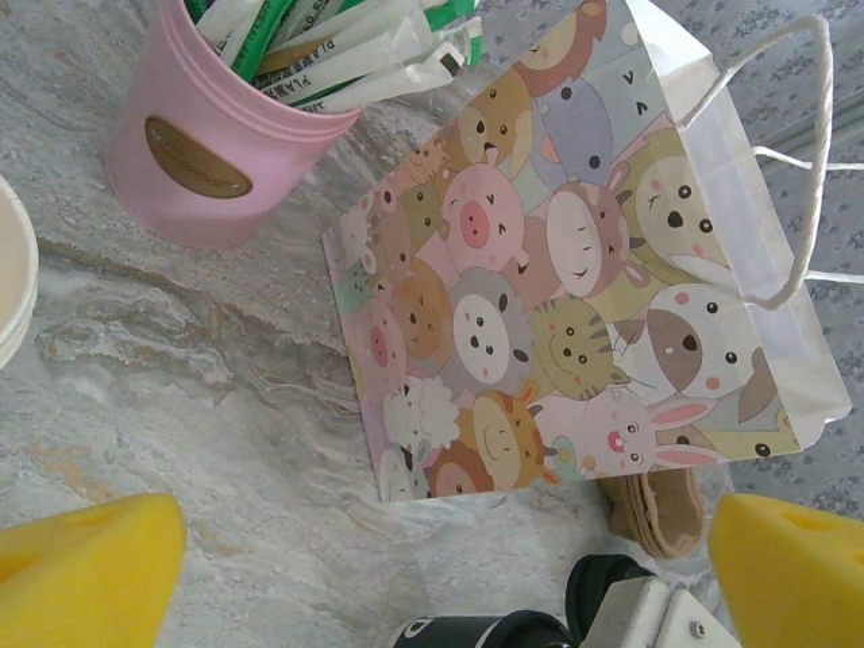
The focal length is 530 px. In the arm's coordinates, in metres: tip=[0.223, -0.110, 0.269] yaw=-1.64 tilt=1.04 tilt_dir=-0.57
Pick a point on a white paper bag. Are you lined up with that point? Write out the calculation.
White paper bag: at (567, 270)
Where the gripper would land if it went straight down: (135, 541)
Gap right in the image ≈ 0.127 m
Gap up in the image ≈ 0.122 m
Image right, in the arm's axes = (cos(yaw), sin(yaw)) = (cos(-1.64), sin(-1.64)) = (-0.069, -0.998)
Image up, in the arm's axes = (-sin(yaw), cos(yaw)) = (0.998, -0.069)
Move = gap right * image right + gap up * image up = 0.127 * (-0.069, -0.998) + 0.122 * (0.998, -0.069) = (0.113, -0.135) m
Target = tip + move = (0.223, -0.110) + (0.113, -0.135) = (0.336, -0.245) m
Length of the move = sqrt(0.113^2 + (-0.135)^2) = 0.176 m
Lined up (within 0.02 m)? 0.176 >= 0.02, so no
